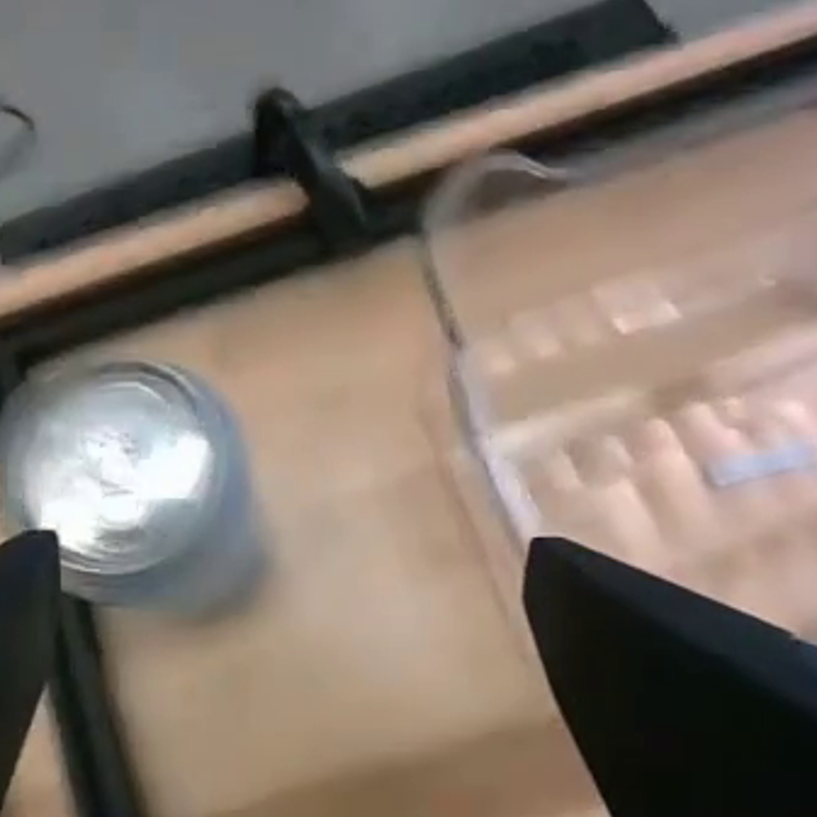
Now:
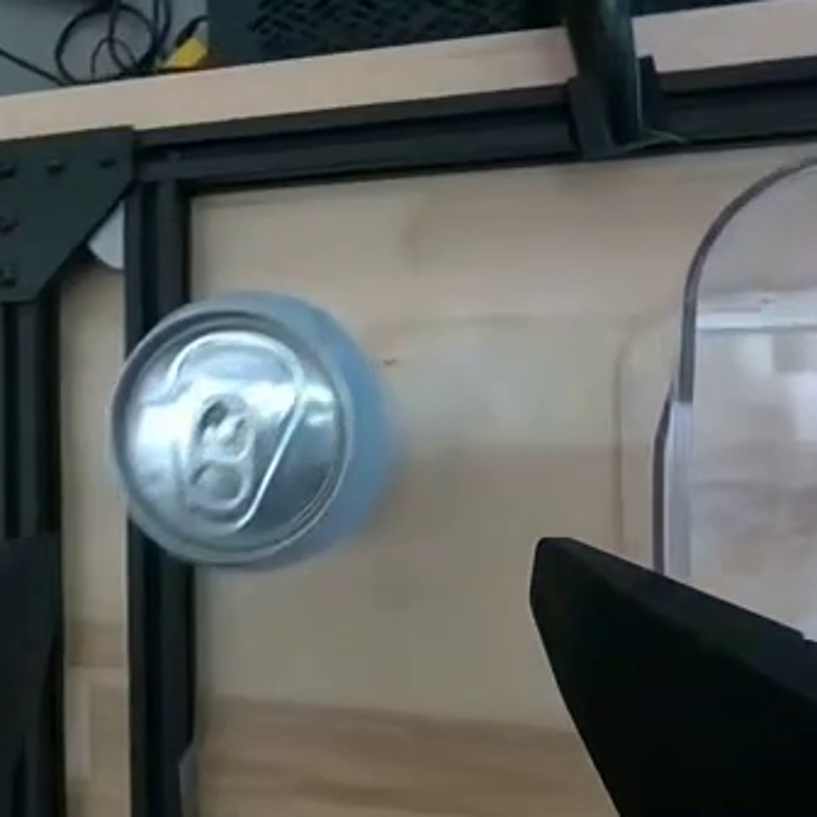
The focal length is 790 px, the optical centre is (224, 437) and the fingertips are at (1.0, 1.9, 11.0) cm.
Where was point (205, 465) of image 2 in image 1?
[104, 495]
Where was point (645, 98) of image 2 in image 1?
[364, 204]
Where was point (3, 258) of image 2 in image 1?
out of view
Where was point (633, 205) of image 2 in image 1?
[387, 283]
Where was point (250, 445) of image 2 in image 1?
[139, 467]
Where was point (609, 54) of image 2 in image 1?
[327, 181]
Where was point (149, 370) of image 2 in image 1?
[34, 440]
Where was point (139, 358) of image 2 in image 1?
[26, 429]
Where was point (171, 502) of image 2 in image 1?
[81, 536]
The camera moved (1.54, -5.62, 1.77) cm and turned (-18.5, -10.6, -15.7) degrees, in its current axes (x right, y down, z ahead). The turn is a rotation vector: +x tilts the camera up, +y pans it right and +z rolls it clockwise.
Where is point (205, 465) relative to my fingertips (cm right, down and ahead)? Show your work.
In image 1: (104, 495)
Lens distortion: small
Without the rotation = (104, 495) rotated by (18.5, 10.6, 15.7) degrees = (273, 223)
Shift in y = 223 - 465 = -242 px
Pixels from centre = 223 - 437 = -214 px
Depth = (focal length * move down - pixels from centre * move ahead) / shift = (790 * (-5.62) - (-214) * 1.77) / (-242) = (-4439.8 - (-378.78)) / (-242) = -4061.02 / (-242) = 16.8 cm
Right of the camera = (x - centre x) * depth / focal length = (205 - 224) * 16.8 / 790 = -0.4 cm
Down from the camera = (y - centre y) * depth / focal length = (465 - 437) * 16.8 / 790 = 0.6 cm
Offset = (right, down, depth) - fingertips = (-0.4, 0.6, 16.8) - (1.0, 1.9, 11.0) = (-1.4, -1.3, 5.8) cm
Between the fingers? no
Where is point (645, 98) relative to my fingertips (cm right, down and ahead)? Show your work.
In image 1: (364, 204)
Lens distortion: small
Without the rotation = (364, 204) rotated by (18.5, 10.6, 15.7) degrees = (672, -55)
Shift in y = -55 - 98 = -153 px
Pixels from centre = -55 - 437 = -492 px
Depth = (focal length * move down - pixels from centre * move ahead) / shift = (790 * (-5.62) - (-492) * 1.77) / (-153) = (-4439.8 - (-870.84)) / (-153) = -3568.96 / (-153) = 23.3 cm
Right of the camera ≈ 12.6 cm
Down from the camera ≈ -10.1 cm
Offset = (right, down, depth) - fingertips = (12.6, -10.1, 23.3) - (1.0, 1.9, 11.0) = (11.6, -12.0, 12.3) cm
Between the fingers? no
